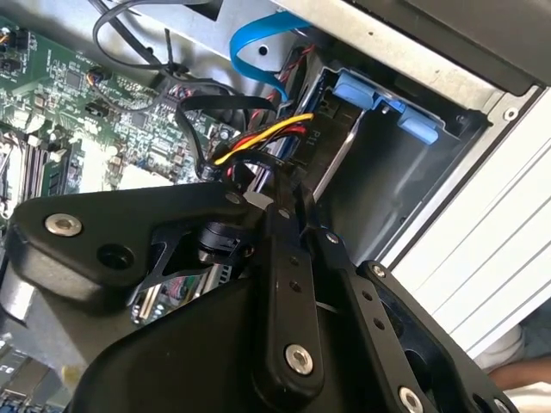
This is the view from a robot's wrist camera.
Going straight from the surface at (x=58, y=32) to the surface at (x=413, y=117) covers 29.0 cm.
The distance between the camera and the surface at (x=58, y=32) comes out to 27.6 cm.
The z-distance from the camera to the surface at (x=284, y=335) is 6.7 cm.
The depth of the surface at (x=498, y=80) is 12.5 cm.
From the viewpoint of this photo, the surface at (x=72, y=315) is 6.5 cm away.
